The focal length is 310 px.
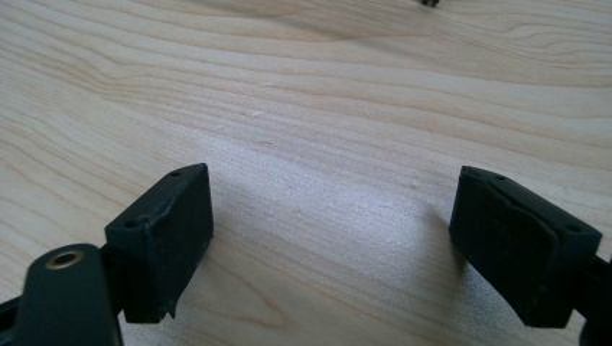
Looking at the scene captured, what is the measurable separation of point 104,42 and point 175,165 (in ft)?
0.255

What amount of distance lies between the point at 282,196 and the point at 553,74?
0.128 m

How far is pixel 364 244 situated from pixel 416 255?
16 mm

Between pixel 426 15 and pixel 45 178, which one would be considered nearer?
pixel 45 178

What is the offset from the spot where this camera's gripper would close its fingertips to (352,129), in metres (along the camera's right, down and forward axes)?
(0.009, -0.023, 0.008)

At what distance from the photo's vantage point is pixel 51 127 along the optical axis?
4.74 inches

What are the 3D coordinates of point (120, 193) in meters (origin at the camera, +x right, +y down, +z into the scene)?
(-0.064, 0.007, 0.108)

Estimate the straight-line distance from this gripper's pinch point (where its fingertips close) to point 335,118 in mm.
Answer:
29

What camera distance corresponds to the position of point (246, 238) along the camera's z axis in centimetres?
10.1

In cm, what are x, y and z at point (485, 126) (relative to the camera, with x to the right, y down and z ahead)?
(7.0, -1.8, 12.1)

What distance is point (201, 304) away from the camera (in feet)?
0.301

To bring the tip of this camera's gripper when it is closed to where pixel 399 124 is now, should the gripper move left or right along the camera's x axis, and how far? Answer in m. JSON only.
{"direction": "right", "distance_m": 0.027}

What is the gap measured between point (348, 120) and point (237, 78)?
0.050 metres

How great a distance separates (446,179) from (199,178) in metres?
0.083

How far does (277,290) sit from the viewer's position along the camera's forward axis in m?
0.094

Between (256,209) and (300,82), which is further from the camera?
(300,82)

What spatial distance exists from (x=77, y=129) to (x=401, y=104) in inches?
5.02

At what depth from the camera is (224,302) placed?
9.2cm

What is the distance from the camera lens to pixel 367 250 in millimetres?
99

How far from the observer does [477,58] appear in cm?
13.8

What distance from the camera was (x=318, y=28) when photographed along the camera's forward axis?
0.146 metres

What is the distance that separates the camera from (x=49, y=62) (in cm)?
13.6

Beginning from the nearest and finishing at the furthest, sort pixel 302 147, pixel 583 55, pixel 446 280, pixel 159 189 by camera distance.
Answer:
pixel 159 189 → pixel 446 280 → pixel 302 147 → pixel 583 55

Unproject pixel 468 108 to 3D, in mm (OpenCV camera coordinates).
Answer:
(65, -26, 125)

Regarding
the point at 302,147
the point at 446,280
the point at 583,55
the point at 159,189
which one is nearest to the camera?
the point at 159,189

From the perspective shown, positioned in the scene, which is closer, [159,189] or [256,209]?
[159,189]

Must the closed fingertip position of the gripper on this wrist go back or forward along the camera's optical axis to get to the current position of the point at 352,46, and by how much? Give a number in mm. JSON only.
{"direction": "forward", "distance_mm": 29}
